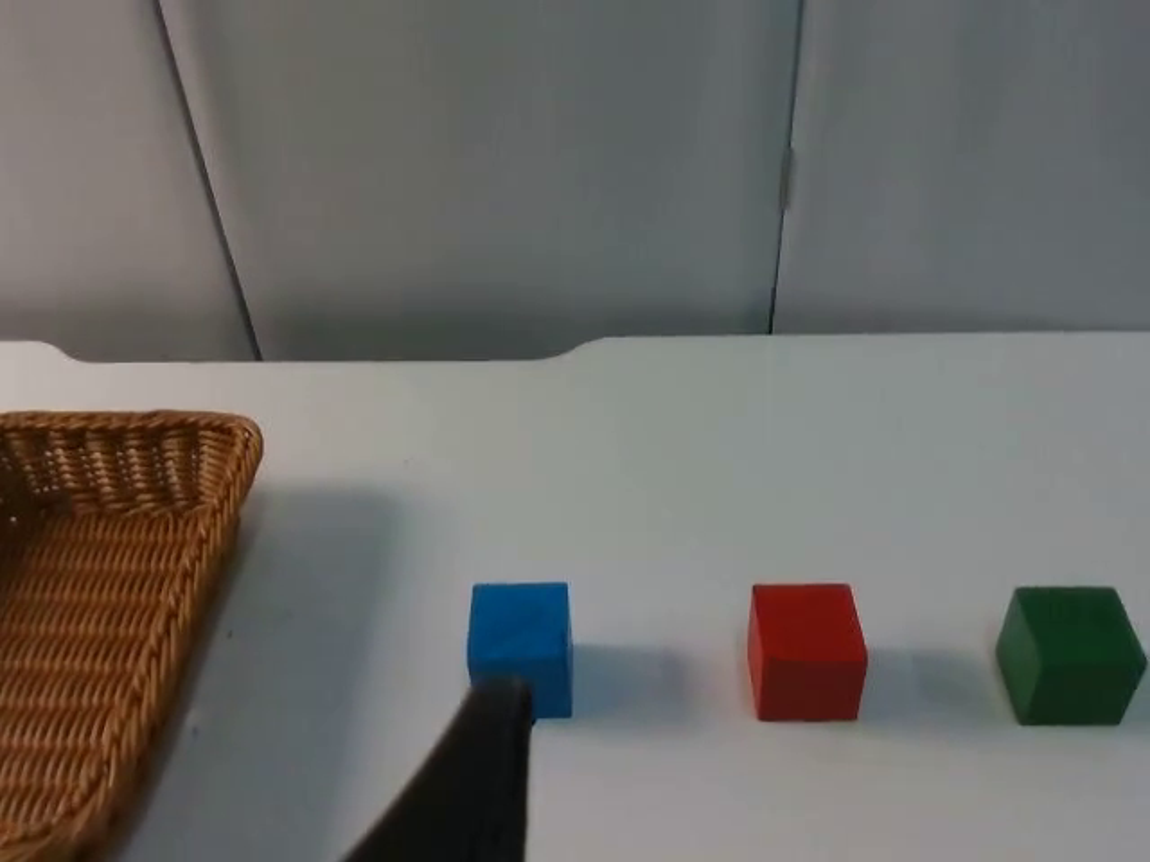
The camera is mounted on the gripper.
The red cube @ (x=805, y=649) measures five centimetres across.
Of the red cube @ (x=805, y=649) and the basket @ (x=124, y=426), the one sitting further away is the basket.
A string stretched from the red cube @ (x=805, y=649) to the blue cube @ (x=518, y=645) would measure thirteen centimetres.
